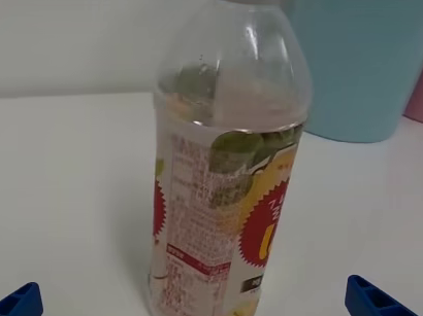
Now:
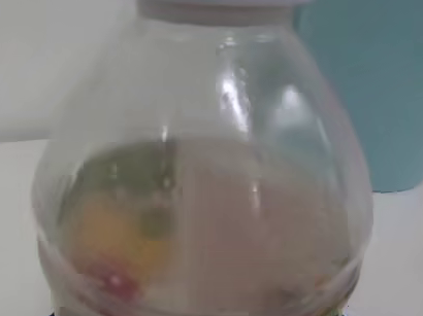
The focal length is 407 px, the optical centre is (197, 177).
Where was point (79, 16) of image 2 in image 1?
out of view
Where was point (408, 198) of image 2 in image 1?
[377, 148]
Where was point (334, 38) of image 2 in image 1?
[321, 16]
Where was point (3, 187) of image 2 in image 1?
[55, 130]
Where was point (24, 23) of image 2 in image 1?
out of view
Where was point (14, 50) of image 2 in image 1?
[62, 20]
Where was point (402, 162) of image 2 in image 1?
[373, 119]
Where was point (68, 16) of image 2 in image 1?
out of view
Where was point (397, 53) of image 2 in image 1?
[369, 29]
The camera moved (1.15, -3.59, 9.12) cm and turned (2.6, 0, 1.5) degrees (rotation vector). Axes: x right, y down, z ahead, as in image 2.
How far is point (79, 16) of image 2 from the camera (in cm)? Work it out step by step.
Match in image 1: out of view, so can't triangulate
Estimated depth ≈ 37.0 cm
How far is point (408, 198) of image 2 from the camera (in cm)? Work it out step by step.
Match in image 1: (377, 148)
Lens distortion: small
Without the rotation = (377, 148) rotated by (-2.6, 0, -1.5) degrees = (376, 162)
Disparity in y = 162 - 198 = -36 px
Pixels from centre = 162 - 177 = -15 px
Depth = (focal length × move down - pixels from centre × move ahead) / disparity = (407 × (-3.59) - (-15) × 9.12) / (-36) = (-1461.13 - (-136.8)) / (-36) = -1324.33 / (-36) = 36.8 cm
